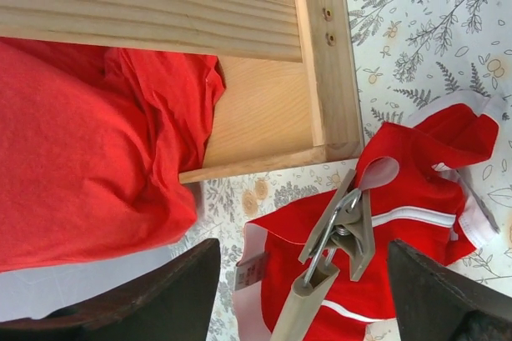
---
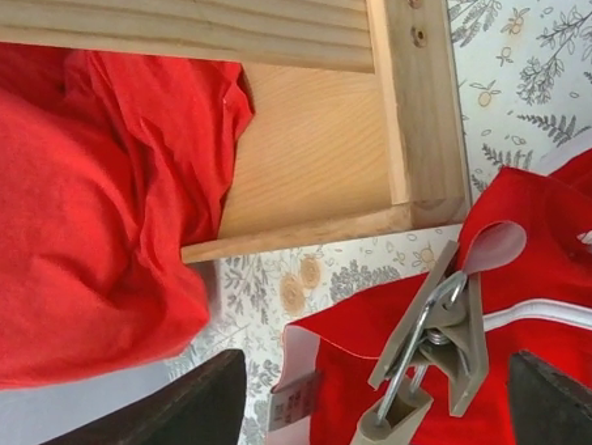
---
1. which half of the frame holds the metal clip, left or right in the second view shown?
Right
